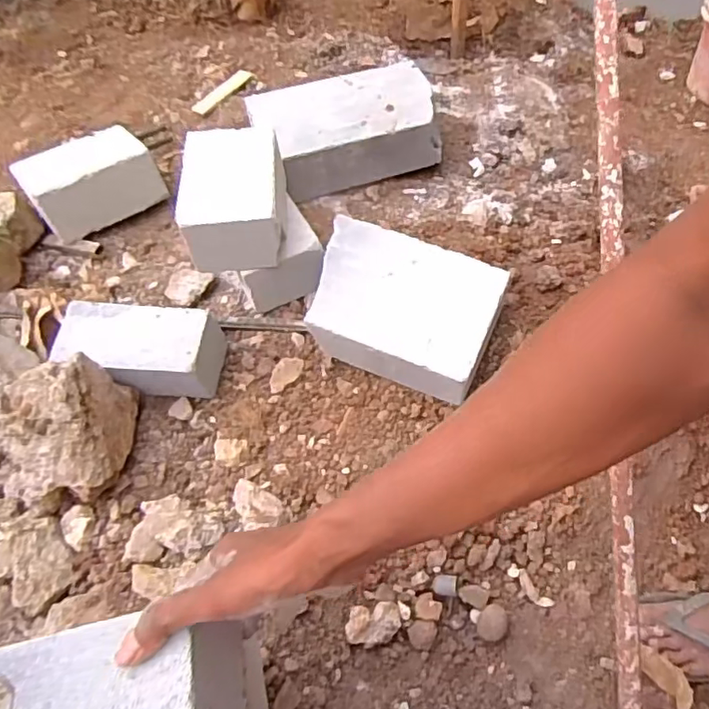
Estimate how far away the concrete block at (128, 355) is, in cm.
82.4
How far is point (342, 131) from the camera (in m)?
1.027
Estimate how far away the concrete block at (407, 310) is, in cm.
88.6
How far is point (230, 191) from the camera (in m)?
0.793
